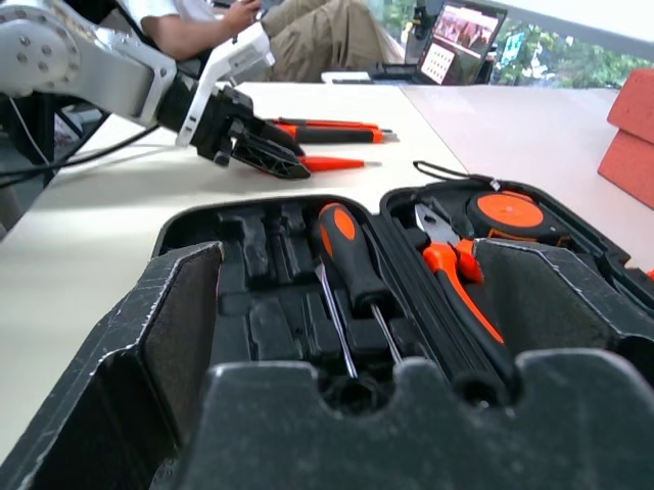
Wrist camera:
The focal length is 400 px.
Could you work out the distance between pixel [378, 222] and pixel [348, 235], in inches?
1.2 inches
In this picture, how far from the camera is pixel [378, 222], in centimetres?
28.3 centimetres
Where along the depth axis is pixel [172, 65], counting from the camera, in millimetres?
321 millimetres
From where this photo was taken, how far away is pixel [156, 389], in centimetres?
6.1 centimetres
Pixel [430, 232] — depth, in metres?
0.282 metres
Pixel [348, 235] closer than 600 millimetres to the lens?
Yes
